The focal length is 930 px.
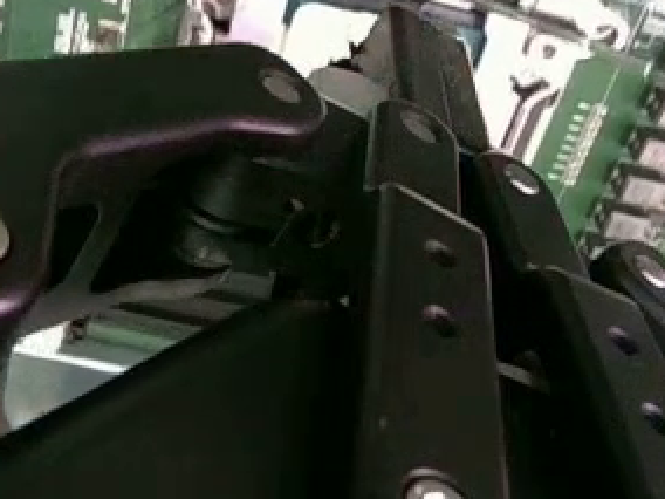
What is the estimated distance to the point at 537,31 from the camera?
19.4 centimetres

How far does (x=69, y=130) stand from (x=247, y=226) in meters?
0.03

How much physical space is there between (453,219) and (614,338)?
2.1cm

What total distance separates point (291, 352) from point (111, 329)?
17.3 cm

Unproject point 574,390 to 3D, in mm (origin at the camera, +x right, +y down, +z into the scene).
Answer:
(23, 13, 91)

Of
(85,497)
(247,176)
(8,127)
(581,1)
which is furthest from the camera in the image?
(581,1)

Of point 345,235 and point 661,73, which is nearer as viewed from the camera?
point 345,235

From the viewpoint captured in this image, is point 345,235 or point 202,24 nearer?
point 345,235

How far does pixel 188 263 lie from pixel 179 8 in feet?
0.34

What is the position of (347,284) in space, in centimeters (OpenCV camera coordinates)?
(0.2, 0.3, 9.5)

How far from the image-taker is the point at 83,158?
89 mm

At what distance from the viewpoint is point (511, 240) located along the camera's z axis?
11.4cm

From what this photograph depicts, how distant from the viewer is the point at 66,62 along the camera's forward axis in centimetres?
9.7

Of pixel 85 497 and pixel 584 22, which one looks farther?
pixel 584 22

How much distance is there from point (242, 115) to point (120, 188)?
17mm

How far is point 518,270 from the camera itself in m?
0.11

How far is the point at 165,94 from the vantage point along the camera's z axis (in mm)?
102

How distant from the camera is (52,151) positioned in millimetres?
86

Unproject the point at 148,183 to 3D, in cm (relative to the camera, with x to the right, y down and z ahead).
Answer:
(-2.1, -0.8, 10.7)

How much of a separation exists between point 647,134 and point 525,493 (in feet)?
0.47

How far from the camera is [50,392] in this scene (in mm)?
246

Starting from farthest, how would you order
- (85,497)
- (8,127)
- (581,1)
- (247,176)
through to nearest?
(581,1) → (247,176) → (8,127) → (85,497)

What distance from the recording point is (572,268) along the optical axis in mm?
114
